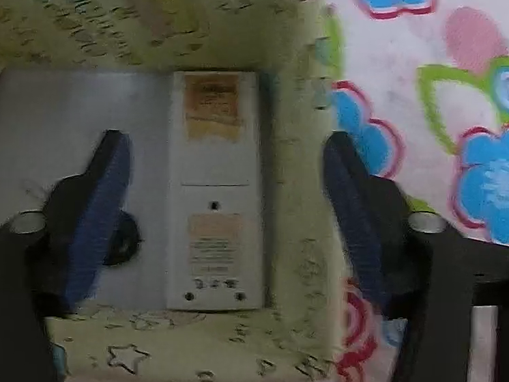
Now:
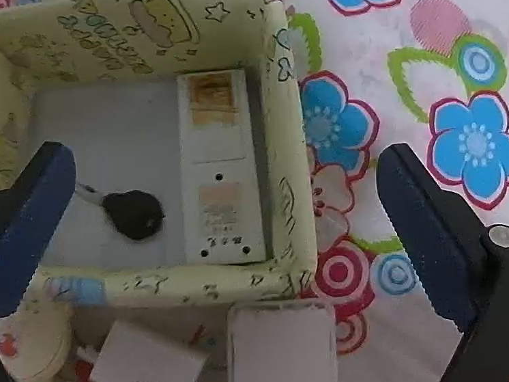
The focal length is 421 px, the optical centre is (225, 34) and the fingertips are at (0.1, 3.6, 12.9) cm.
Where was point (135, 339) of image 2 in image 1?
out of view
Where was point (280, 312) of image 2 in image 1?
out of view
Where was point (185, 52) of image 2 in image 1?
[187, 46]
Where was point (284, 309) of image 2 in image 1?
out of view
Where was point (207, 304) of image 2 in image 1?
out of view
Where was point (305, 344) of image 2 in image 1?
out of view
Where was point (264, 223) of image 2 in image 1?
[265, 267]
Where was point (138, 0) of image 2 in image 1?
out of view
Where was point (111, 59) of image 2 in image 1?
[93, 43]
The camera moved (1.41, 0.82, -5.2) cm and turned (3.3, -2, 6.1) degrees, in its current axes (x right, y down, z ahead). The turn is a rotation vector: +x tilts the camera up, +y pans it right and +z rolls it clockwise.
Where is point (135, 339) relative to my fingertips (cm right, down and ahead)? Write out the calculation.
Same point in image 1: out of view, so can't triangulate
Depth ≈ 18.6 cm
Right of the camera ≈ -5.0 cm
Down from the camera ≈ 17.0 cm
Offset = (right, down, depth) - fingertips = (-5.0, 17.0, 18.6) - (0.1, 3.6, 12.9) = (-5.1, 13.4, 5.7) cm
Between the fingers? no
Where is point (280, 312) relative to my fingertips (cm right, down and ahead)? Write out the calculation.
Same point in image 1: out of view, so can't triangulate
Depth ≈ 18.7 cm
Right of the camera ≈ 2.9 cm
Down from the camera ≈ 14.8 cm
Offset = (right, down, depth) - fingertips = (2.9, 14.8, 18.7) - (0.1, 3.6, 12.9) = (2.8, 11.2, 5.8) cm
Between the fingers? no
